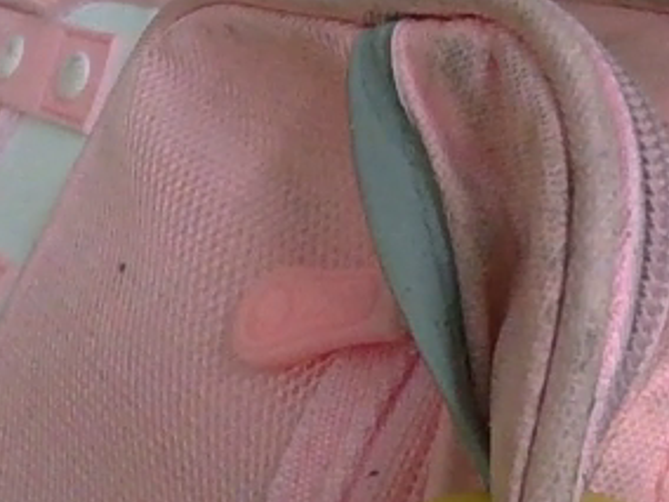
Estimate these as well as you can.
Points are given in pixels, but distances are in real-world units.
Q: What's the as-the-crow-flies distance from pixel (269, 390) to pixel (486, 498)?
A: 6.4 cm
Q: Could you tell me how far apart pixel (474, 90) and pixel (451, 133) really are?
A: 0.5 cm
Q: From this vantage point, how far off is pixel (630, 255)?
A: 7.8 cm
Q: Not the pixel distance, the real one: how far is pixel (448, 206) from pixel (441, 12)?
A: 2.4 cm
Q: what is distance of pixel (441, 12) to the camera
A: 10.7 cm
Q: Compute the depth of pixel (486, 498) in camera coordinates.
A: 8.7 cm
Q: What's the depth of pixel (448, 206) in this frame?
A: 9.8 cm
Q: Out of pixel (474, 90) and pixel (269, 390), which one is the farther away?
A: pixel (269, 390)
